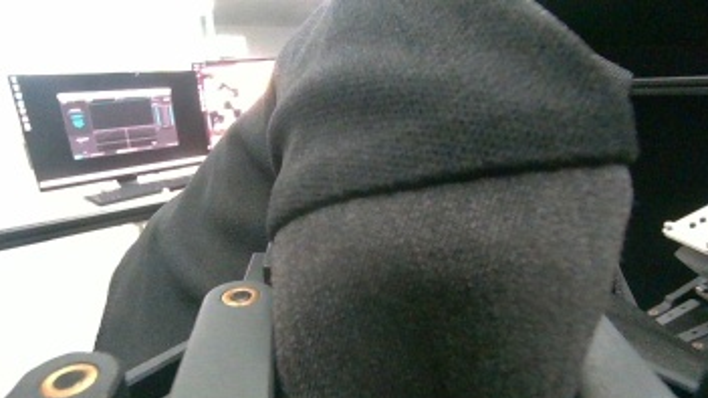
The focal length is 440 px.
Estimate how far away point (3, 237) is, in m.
0.97
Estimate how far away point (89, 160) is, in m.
1.56
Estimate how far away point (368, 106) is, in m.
0.06
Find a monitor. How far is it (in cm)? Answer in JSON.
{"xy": [111, 124], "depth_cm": 158.1}
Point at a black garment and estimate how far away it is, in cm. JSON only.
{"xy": [424, 156], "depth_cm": 5.5}
